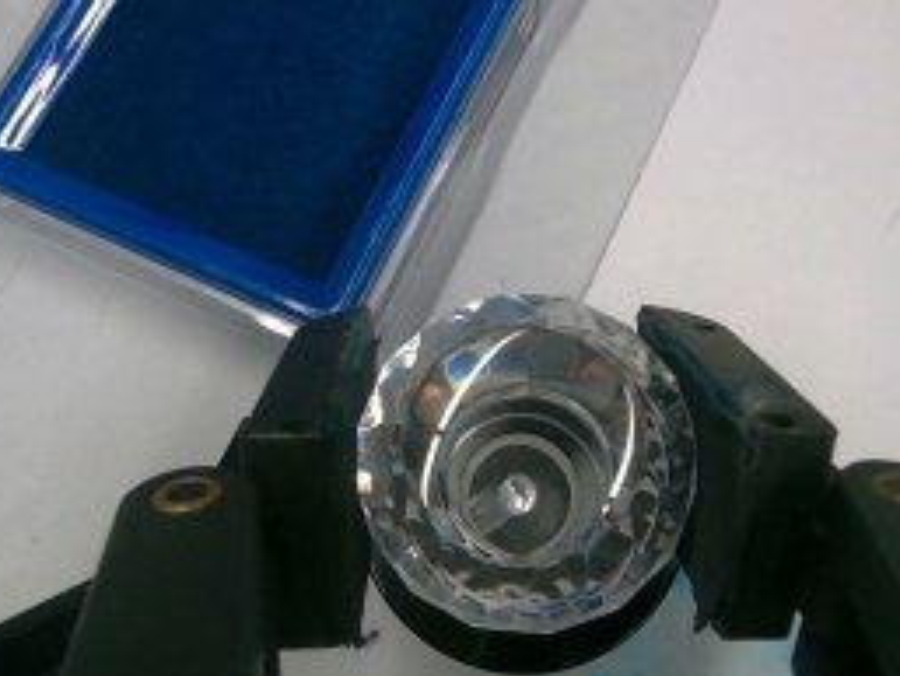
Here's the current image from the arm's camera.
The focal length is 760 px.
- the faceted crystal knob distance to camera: 3.6 in.
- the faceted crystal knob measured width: 1.5 in.
